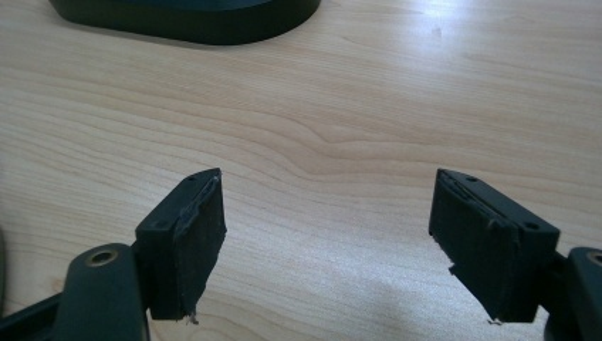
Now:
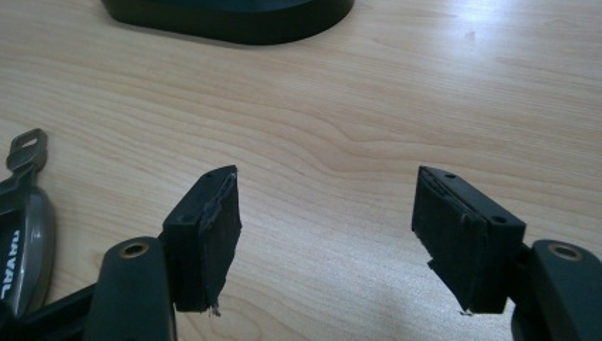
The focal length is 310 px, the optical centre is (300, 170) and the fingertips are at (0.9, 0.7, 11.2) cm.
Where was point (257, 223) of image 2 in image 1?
[233, 234]
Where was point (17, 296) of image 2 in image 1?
out of view
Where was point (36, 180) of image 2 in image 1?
out of view
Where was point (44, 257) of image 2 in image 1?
out of view
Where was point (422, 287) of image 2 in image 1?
[406, 289]
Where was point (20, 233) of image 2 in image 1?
out of view
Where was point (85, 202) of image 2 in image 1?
[40, 223]
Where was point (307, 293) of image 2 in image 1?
[289, 304]
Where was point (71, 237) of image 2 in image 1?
[25, 264]
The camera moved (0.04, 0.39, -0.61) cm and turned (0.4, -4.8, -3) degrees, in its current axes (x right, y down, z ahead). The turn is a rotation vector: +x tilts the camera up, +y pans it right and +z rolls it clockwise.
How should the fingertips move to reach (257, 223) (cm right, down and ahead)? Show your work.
Same point in image 1: (233, 234)
Lens distortion: small
With the camera's turn undone = (233, 234) rotated by (-0.4, 4.8, 3) degrees = (256, 232)
Parallax in y = 232 − 223 = 9 px, too small to triangulate
Depth by eye ≈ 16.6 cm
Right of the camera = (x − centre x) × depth ÷ focal length = (257 − 300) × 16.6 ÷ 310 = -2.3 cm
Down from the camera = (y − centre y) × depth ÷ focal length = (223 − 170) × 16.6 ÷ 310 = 2.8 cm
From the fingertips = (right, down, depth) − fingertips = (-2.3, 2.8, 16.6) − (0.9, 0.7, 11.2) = (-3.2, 2.1, 5.4) cm
Would closing now pinch that exact spot? no
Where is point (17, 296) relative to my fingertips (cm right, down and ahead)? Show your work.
Same point in image 1: out of view, so can't triangulate
Depth by eye ≈ 14.3 cm
Right of the camera ≈ -13.2 cm
Down from the camera ≈ 5.9 cm
From the fingertips = (right, down, depth) − fingertips = (-13.2, 5.9, 14.3) − (0.9, 0.7, 11.2) = (-14.1, 5.2, 3.1) cm
Would closing now pinch that exact spot? no
